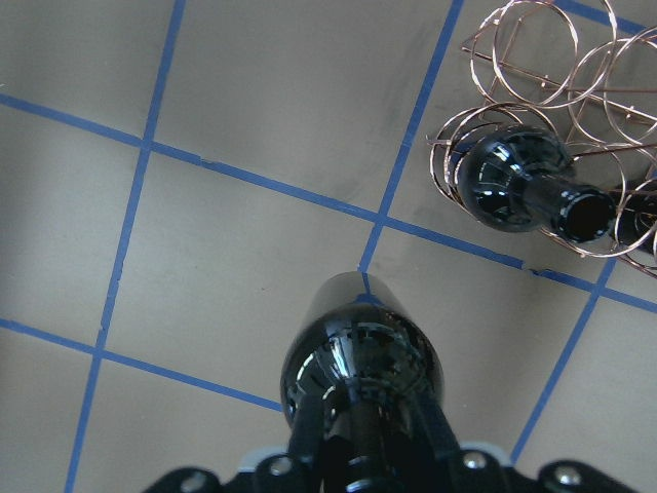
Input: Looking at this photo, is the surface at [87, 304] farther from the camera than the surface at [601, 51]?
A. No B. Yes
Output: B
Input: Along the viewing direction, how far away is the surface at [45, 173]?
A. 19 inches B. 12 inches
Output: A
Input: Work out how far the surface at [190, 478] is from the camera's viewpoint.
A. 4 inches B. 1 inch C. 2 inches
Output: A
Input: Depth to the surface at [394, 378], please.
A. 7 inches B. 13 inches
Output: A
Input: How much farther from the camera is the surface at [221, 101] than the surface at [340, 353]?
A. 4 inches B. 3 inches C. 7 inches D. 11 inches
Output: D
Input: Taking depth into account, what's the distance between the surface at [87, 304] and the surface at [601, 51]?
A. 103 inches B. 11 inches C. 23 inches D. 48 inches
Output: C
